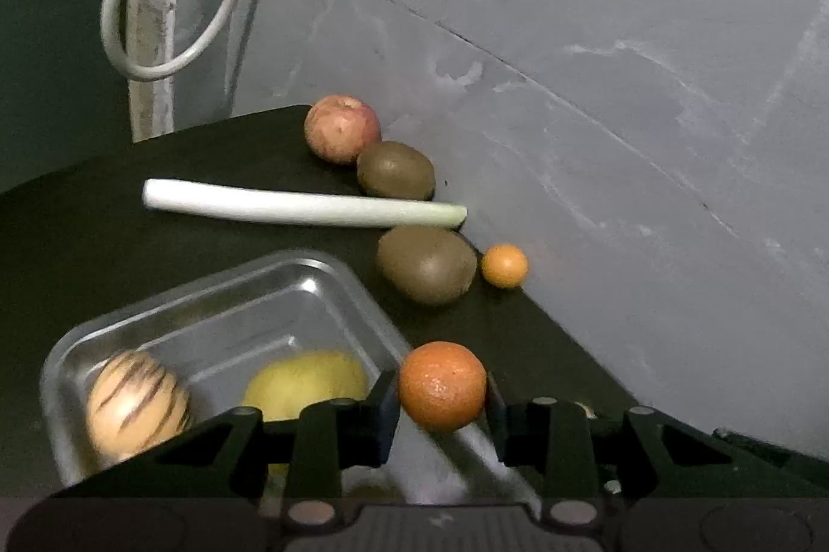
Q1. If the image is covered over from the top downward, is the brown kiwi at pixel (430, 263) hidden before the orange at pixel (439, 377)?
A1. yes

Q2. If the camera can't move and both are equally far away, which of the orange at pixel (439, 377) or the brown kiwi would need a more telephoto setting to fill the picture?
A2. the orange

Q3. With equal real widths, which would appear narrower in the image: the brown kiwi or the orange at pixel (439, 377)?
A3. the brown kiwi

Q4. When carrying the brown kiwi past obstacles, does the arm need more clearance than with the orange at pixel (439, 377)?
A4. yes

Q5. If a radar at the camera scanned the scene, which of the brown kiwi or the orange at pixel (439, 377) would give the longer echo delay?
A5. the brown kiwi

